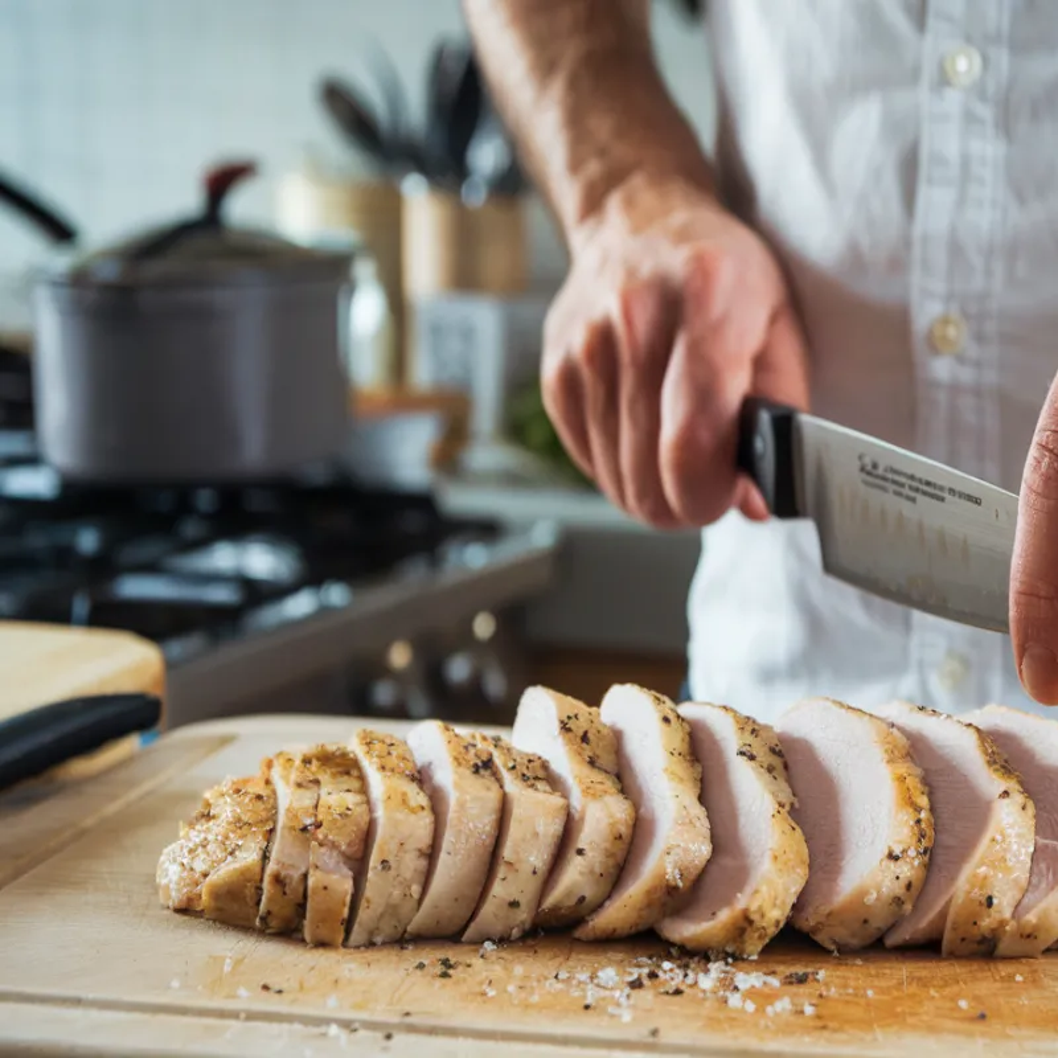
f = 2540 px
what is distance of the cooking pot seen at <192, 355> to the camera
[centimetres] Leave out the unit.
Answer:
162.0
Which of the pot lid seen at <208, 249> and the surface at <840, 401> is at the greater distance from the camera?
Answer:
pot lid seen at <208, 249>
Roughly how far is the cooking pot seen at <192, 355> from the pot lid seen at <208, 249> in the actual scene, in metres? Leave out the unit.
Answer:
0.084
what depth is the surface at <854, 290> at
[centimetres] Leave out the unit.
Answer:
131.7
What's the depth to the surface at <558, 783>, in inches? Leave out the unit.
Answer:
44.4
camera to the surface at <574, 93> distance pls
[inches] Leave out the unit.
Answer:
55.2
